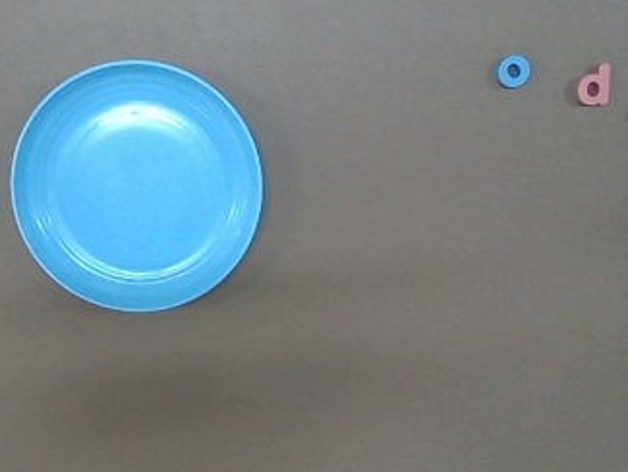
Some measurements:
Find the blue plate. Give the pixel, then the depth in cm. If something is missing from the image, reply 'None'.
x=138, y=184, 58.8 centimetres

